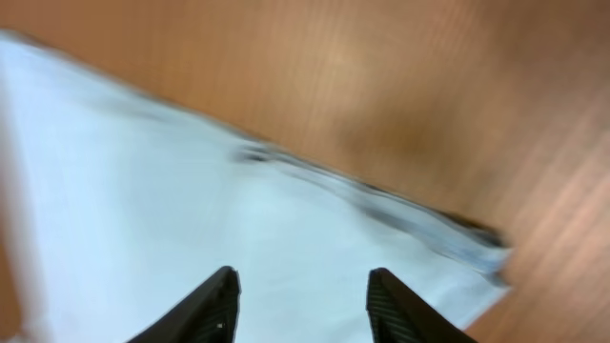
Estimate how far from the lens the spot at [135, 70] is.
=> 7.9 inches
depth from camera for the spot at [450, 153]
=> 6.0 inches
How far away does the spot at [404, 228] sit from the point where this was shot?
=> 6.8 inches
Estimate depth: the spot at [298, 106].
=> 6.7 inches
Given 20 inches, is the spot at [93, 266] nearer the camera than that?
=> yes
